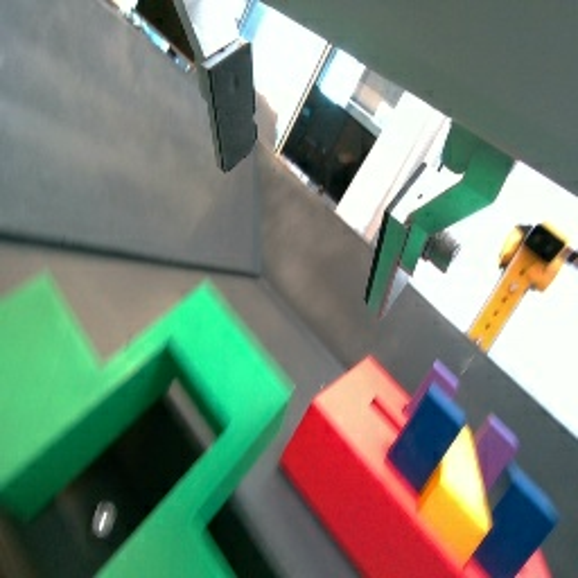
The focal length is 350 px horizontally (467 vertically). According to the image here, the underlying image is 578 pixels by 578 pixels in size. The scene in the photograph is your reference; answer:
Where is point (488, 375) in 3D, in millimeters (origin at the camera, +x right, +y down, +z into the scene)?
(297, 94, 503)

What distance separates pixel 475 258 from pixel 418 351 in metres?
0.440

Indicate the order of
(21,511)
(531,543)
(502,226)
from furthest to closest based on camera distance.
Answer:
(502,226) → (531,543) → (21,511)

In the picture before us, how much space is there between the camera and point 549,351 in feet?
2.982

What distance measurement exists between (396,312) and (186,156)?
1.167ft

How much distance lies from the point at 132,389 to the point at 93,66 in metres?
0.304

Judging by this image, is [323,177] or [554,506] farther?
[323,177]

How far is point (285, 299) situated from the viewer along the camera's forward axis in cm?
60.9

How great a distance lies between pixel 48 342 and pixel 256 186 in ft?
1.704

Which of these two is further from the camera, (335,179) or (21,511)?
(335,179)

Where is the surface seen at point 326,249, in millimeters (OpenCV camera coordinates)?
(73, -50, 595)

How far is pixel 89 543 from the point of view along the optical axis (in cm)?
15.2

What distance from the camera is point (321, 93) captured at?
2.964 meters

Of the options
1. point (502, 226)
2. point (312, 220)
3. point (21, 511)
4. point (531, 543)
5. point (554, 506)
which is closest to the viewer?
point (21, 511)

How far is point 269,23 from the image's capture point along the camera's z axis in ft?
9.049

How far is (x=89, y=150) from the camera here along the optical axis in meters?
0.332

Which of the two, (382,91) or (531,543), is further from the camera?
(382,91)

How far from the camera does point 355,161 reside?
9.356 feet

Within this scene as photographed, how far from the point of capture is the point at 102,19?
1.191ft

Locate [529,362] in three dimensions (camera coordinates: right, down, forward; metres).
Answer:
(0.650, 0.146, 0.918)

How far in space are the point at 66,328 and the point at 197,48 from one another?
10.5cm

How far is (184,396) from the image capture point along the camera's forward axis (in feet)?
0.616

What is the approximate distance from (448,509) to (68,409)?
0.242 m
